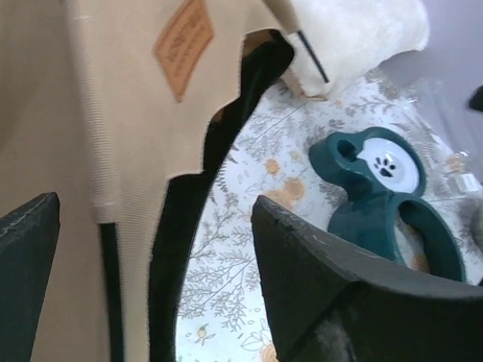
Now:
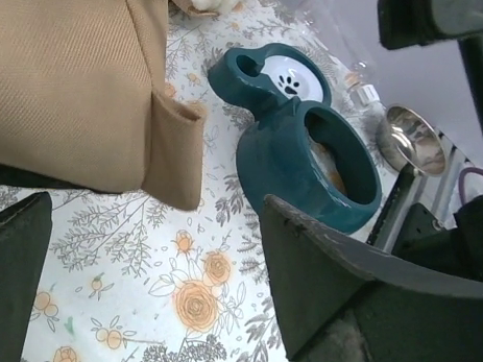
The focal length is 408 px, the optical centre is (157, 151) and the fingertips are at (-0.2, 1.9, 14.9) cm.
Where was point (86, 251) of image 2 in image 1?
[195, 304]
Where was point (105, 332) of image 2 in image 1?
out of view
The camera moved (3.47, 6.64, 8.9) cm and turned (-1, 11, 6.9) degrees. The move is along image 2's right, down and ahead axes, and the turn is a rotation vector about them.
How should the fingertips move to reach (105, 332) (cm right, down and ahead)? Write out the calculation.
Same point in image 1: out of view, so can't triangulate
Depth by eye: about 30.0 cm
Right of the camera = (x - centre x) * depth / focal length = (105 - 157) * 30.0 / 408 = -3.8 cm
Down from the camera = (y - centre y) * depth / focal length = (332 - 151) * 30.0 / 408 = 13.3 cm
Offset = (right, down, depth) - fingertips = (-3.8, 13.3, 30.0) - (-0.2, 1.9, 14.9) = (-3.6, 11.4, 15.1) cm
Between the fingers? no
